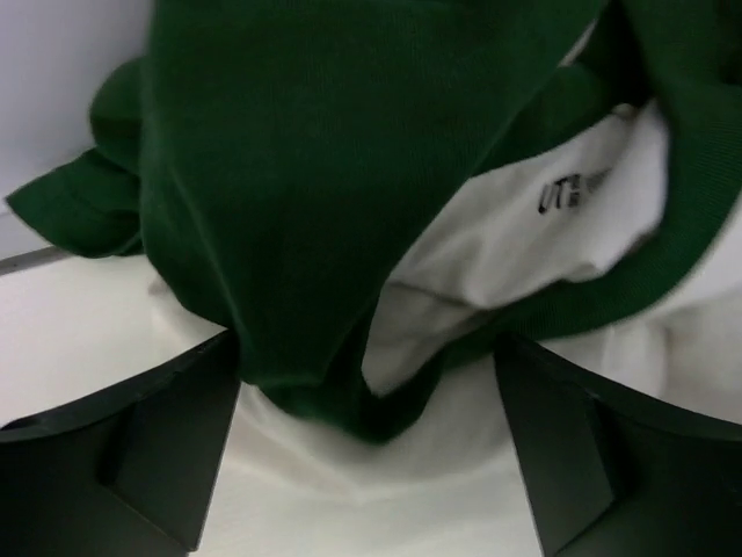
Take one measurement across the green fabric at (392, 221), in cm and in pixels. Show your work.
True size ≈ 24.6 cm
Edge pixels: (27, 221), (722, 221)
Size in pixels = 722 − 27 = 695 px
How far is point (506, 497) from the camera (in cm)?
18.8
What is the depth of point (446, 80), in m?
0.112
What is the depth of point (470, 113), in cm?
11.4
